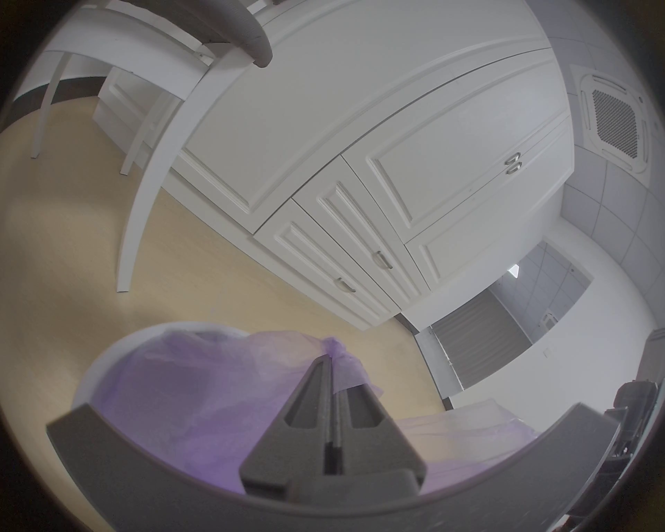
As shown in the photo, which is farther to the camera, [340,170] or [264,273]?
[264,273]

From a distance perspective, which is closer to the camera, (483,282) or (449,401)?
(449,401)

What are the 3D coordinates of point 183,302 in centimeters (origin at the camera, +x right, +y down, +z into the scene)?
(-32.8, 7.8, 32.2)

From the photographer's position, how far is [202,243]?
45.9 cm

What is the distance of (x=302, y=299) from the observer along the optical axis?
2.380 ft

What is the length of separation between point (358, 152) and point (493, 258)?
6.960ft

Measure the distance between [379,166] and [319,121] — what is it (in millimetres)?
208

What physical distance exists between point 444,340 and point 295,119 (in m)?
7.274

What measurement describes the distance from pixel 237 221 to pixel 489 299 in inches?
304.11

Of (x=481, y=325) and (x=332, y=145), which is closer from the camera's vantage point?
(x=332, y=145)

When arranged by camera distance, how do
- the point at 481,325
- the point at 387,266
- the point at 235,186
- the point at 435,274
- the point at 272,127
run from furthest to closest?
1. the point at 481,325
2. the point at 435,274
3. the point at 387,266
4. the point at 235,186
5. the point at 272,127

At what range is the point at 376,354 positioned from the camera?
38.23 inches

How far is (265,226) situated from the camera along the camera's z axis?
0.537m

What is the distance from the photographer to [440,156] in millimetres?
456

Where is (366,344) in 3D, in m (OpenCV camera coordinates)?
(0.194, 0.436, 0.953)

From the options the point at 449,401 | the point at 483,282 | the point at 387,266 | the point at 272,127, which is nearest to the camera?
the point at 272,127

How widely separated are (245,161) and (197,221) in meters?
0.248

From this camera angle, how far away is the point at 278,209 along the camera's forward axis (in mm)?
512

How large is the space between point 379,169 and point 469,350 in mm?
7038

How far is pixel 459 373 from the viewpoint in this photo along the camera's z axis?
459.1 centimetres

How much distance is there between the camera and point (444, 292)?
5.991ft

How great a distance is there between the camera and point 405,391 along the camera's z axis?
96.0 centimetres

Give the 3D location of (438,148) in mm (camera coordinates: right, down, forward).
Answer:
(325, -365, 440)
